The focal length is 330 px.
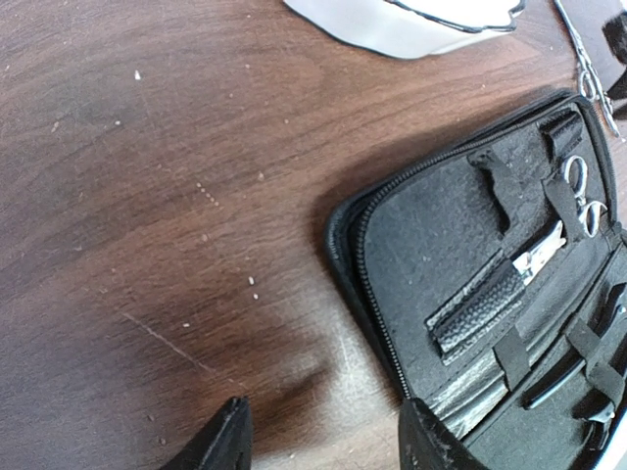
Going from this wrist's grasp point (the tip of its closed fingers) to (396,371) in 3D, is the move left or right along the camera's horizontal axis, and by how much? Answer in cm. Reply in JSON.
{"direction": "right", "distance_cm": 2.7}

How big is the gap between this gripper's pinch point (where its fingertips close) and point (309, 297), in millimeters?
44

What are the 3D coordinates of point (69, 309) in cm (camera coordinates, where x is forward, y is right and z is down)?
(9.5, -9.3, 2.4)

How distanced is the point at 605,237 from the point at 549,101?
4.07 inches

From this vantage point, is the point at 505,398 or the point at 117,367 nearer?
the point at 117,367

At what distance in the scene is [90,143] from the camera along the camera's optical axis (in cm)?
10.0

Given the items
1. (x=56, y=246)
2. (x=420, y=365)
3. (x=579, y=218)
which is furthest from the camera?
(x=579, y=218)

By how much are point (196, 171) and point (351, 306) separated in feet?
0.252

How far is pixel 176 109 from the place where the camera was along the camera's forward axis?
0.110 meters

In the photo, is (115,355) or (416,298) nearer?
(115,355)

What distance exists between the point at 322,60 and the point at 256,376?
132 millimetres

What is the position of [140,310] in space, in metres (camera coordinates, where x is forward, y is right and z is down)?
(0.103, -0.064, 0.023)

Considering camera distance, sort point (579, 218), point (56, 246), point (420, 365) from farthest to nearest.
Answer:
point (579, 218) > point (420, 365) > point (56, 246)

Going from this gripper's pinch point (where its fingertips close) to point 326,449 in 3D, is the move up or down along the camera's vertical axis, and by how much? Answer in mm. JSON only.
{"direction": "down", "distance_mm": 32}

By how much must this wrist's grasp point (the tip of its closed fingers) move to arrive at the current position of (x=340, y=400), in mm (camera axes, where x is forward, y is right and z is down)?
(29, 6, 9)

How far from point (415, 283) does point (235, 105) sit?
9.8 cm

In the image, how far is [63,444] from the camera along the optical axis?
0.088 meters

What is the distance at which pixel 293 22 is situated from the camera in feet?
0.412

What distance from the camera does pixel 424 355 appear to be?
0.125m

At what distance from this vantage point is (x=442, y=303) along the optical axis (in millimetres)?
128

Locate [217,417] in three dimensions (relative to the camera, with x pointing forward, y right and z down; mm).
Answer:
(78, -28, 46)

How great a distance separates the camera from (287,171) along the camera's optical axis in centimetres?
12.1

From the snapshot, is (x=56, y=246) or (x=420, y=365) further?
(x=420, y=365)

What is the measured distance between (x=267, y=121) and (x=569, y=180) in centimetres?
17.2

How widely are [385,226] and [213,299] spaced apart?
6.7 centimetres

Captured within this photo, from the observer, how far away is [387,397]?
0.419ft

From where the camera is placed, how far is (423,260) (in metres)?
0.125
